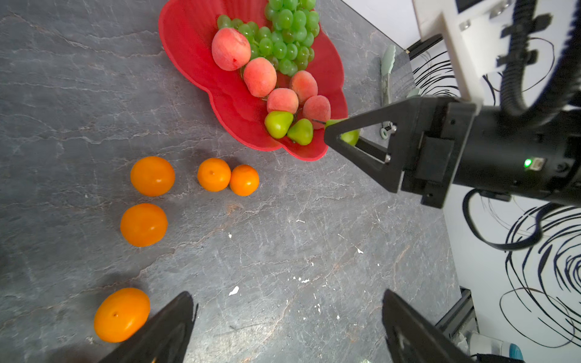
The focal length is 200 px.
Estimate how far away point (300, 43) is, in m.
0.285
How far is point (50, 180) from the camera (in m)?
0.154
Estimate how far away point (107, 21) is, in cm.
19.5
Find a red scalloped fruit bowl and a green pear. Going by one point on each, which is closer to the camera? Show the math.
Red scalloped fruit bowl: at (188, 28), depth: about 21.4 cm
Green pear: at (299, 134), depth: about 25.1 cm
Compare the depths: 21.4 < 25.1
Closer: red scalloped fruit bowl
